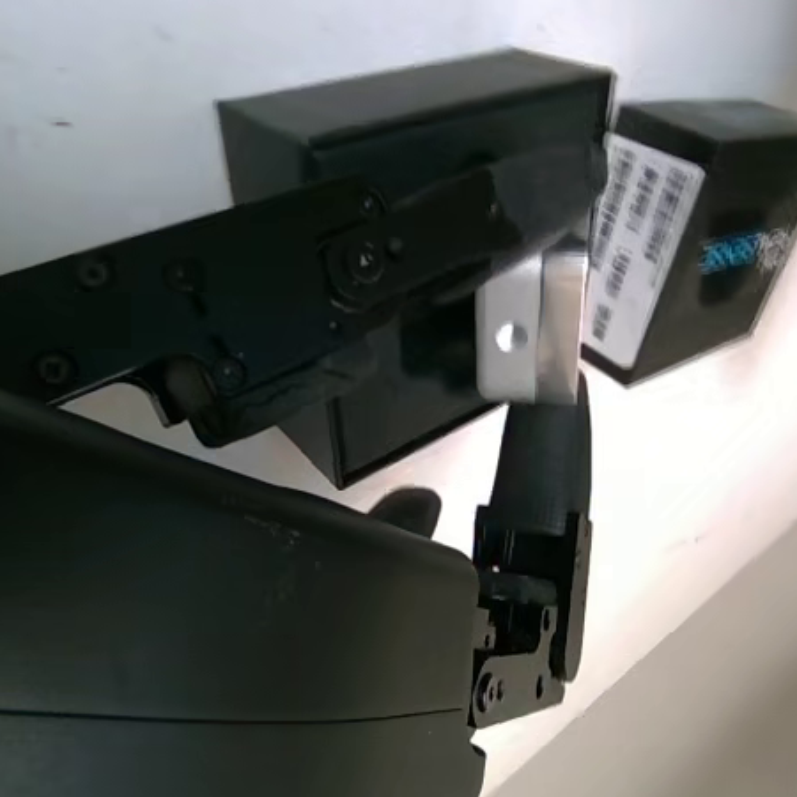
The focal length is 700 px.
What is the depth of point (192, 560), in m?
0.062
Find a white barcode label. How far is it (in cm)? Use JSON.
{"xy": [652, 190], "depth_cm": 22.4}
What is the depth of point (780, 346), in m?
0.451
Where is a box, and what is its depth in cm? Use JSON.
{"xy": [711, 177], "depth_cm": 21.3}
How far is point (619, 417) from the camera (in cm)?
34.9
